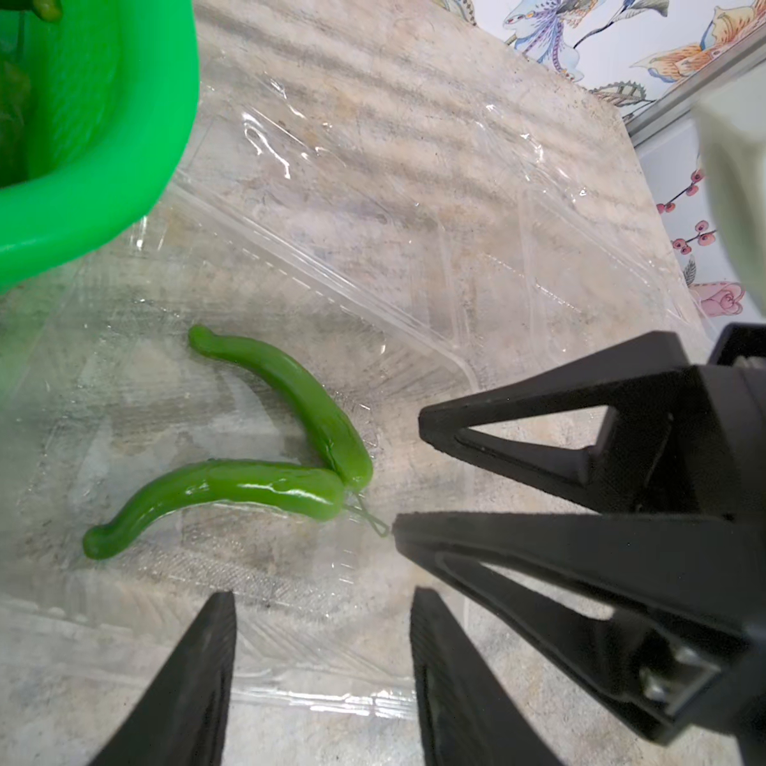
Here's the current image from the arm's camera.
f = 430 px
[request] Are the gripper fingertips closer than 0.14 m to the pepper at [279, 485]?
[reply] yep
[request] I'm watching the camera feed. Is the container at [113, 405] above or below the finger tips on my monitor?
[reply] In the photo, the container at [113, 405] is above the finger tips.
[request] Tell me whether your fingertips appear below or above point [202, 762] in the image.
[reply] In the image, the fingertips are above point [202, 762].
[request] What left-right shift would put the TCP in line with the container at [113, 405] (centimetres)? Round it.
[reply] From here, 8 cm to the left.
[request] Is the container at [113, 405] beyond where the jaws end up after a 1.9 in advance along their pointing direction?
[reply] yep
